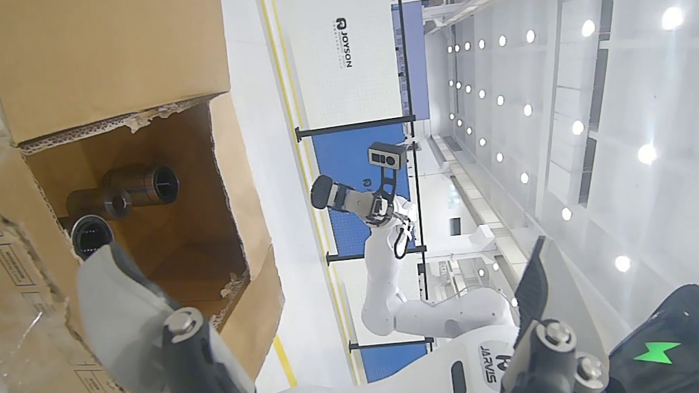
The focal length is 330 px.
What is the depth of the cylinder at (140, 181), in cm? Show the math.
Physical span ≈ 5.0 cm
Edges: (140, 165), (141, 205)
Span in the image = √((141 − 140)² + (205 − 165)²) = 40 px
Distance = focal length × physical span ÷ span in the image = 330 × 5.0 ÷ 40 = 41.2 cm
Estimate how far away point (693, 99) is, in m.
3.891
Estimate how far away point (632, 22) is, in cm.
436.6
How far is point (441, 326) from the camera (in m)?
0.757
